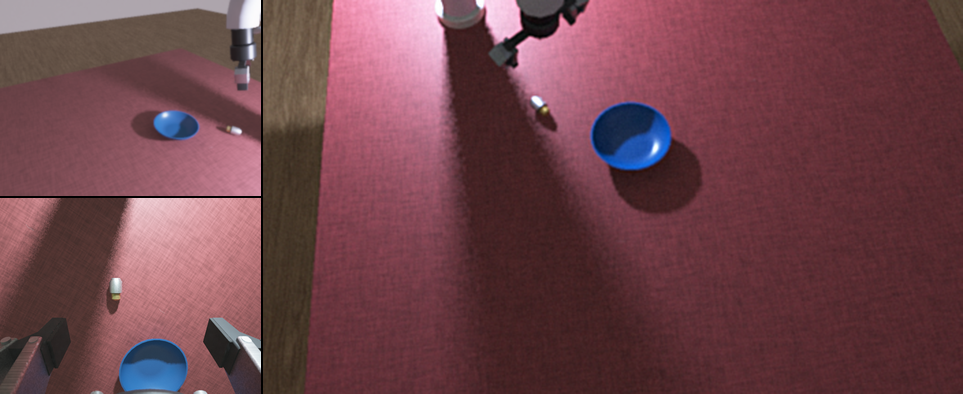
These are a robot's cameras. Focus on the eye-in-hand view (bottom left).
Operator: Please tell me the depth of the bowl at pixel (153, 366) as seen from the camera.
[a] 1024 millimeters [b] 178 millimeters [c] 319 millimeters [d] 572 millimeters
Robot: [c]
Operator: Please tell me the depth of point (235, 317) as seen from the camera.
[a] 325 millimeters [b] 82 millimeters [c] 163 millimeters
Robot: [a]
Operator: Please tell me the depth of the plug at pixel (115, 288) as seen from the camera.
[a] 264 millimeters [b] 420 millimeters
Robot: [a]
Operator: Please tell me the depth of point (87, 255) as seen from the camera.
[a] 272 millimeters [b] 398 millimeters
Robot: [a]
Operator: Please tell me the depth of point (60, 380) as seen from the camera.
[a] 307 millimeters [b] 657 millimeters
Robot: [a]
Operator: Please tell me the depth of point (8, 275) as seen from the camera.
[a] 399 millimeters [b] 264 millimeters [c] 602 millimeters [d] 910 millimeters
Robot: [b]
